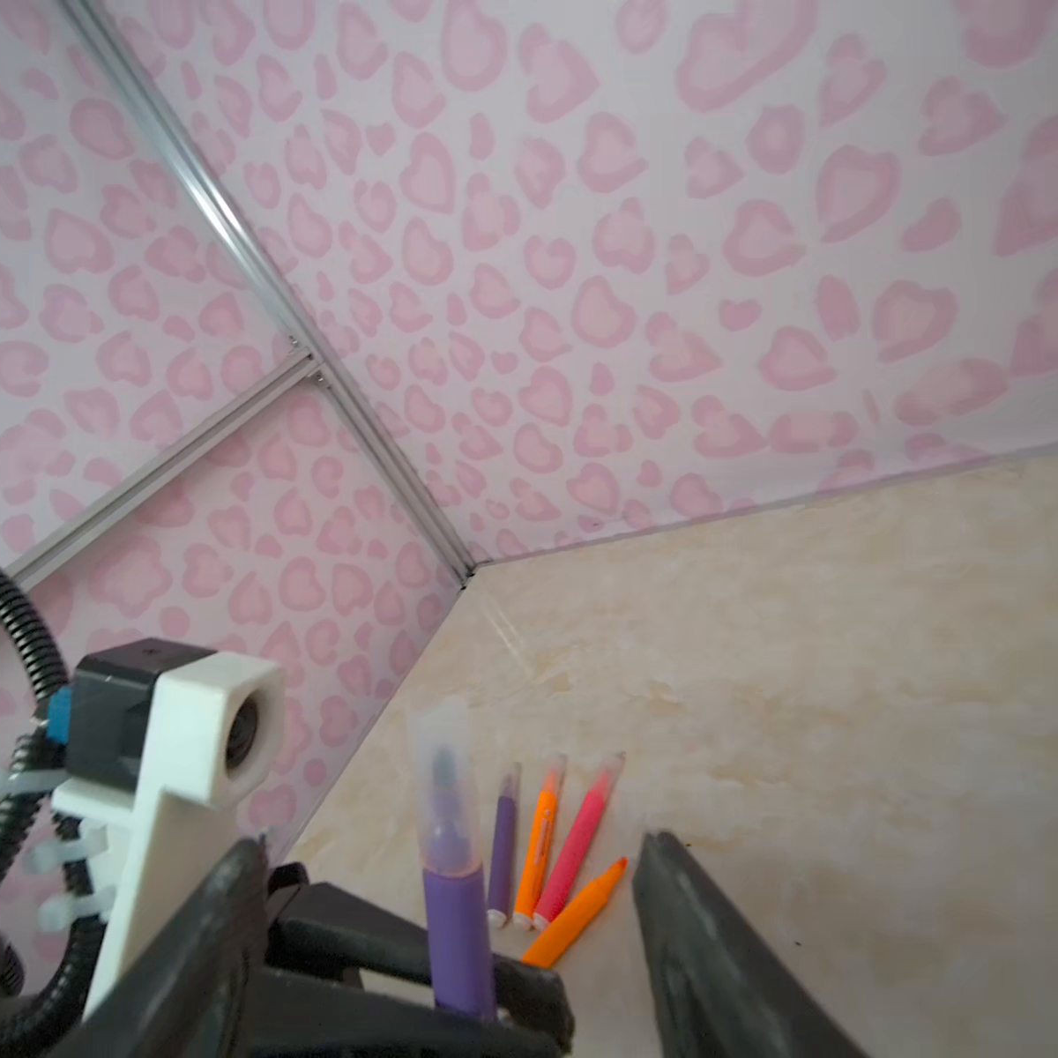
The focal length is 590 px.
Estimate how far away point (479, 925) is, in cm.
13.8
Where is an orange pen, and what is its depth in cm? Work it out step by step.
Pixel: (532, 883)
Edge pixels: (522, 927), (559, 754)
Span in pixels = sqrt((559 - 522)^2 + (927 - 754)^2) = 177 px
Physical span ≈ 13.7 cm
Distance from the camera = focal length * physical span / span in pixels = 590 * 13.7 / 177 = 45.7 cm
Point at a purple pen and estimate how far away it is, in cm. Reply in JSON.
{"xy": [514, 777], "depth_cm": 53.8}
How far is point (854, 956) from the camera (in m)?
0.302
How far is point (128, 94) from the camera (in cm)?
75.0
